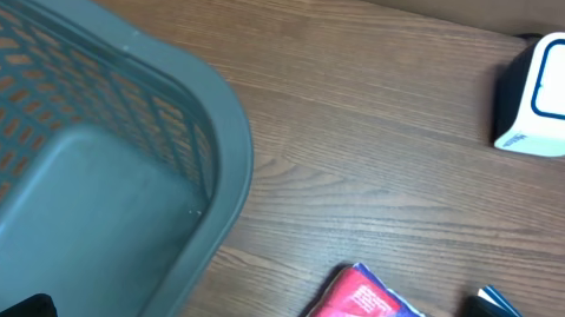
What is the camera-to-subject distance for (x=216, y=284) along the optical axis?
0.450 m

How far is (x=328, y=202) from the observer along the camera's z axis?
0.484 meters

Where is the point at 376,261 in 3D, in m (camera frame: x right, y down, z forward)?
(0.113, 0.125, 0.469)

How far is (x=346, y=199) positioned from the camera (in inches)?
19.15

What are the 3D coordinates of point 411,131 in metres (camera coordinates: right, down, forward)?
(0.165, -0.034, 0.515)

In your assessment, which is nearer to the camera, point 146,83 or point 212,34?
point 146,83

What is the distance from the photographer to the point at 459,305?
460 mm

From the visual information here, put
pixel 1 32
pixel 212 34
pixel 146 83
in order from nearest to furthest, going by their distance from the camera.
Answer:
pixel 146 83
pixel 1 32
pixel 212 34

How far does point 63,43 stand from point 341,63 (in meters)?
0.366

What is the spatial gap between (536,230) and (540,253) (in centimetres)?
2.9

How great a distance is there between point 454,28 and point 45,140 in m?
0.557

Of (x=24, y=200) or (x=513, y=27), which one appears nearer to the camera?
(x=24, y=200)

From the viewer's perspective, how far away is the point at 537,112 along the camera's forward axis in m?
0.460

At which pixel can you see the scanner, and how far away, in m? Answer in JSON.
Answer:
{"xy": [554, 96], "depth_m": 0.458}

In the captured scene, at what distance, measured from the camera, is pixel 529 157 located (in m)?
0.515

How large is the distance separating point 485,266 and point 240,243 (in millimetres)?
298

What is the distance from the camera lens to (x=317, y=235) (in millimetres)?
473

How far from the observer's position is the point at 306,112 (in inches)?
20.25
